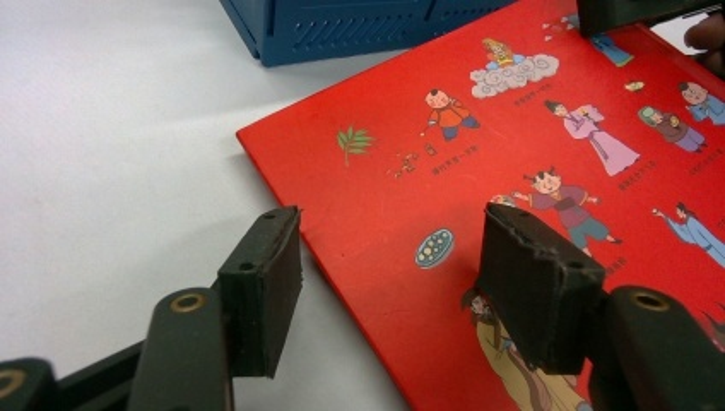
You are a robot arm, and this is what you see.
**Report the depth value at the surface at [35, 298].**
9.5 centimetres

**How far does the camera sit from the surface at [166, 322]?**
5.9 centimetres

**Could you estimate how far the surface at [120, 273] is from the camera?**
10.3 centimetres

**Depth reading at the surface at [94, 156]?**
12.0 centimetres

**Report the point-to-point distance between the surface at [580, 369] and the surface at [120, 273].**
11.5 centimetres

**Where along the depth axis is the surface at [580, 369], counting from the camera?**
7.0 centimetres

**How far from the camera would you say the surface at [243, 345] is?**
6.9 centimetres

